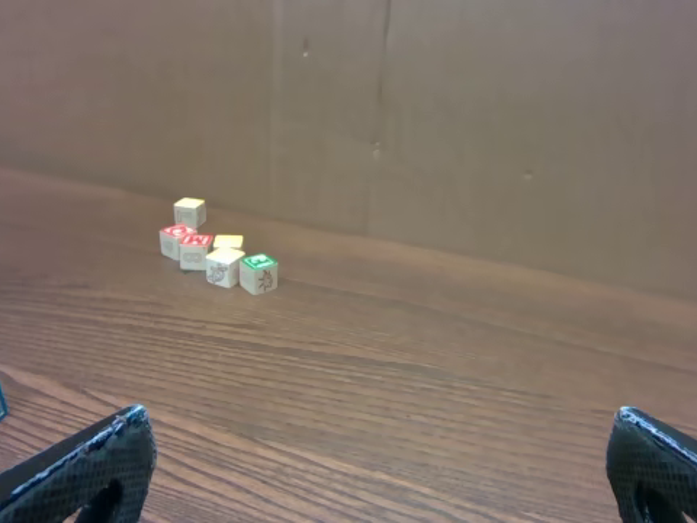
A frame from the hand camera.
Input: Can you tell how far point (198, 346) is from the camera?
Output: 412 millimetres
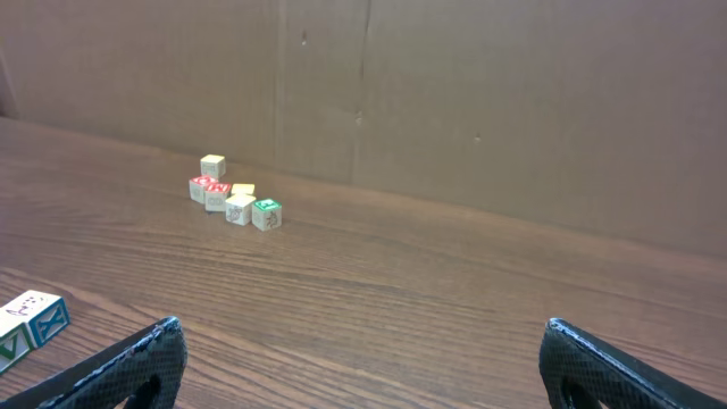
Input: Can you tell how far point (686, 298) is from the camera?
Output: 444 millimetres
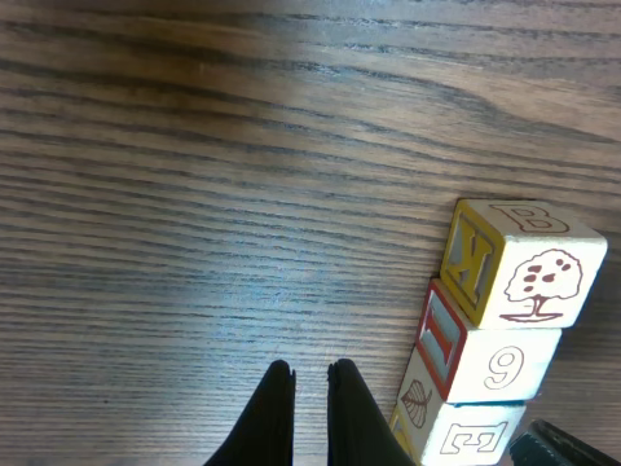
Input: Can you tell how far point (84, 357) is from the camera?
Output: 145 millimetres
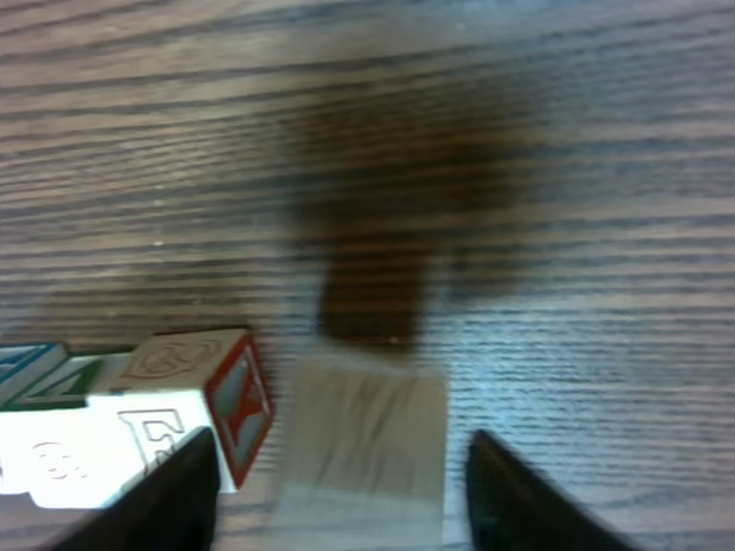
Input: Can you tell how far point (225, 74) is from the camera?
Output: 109 millimetres
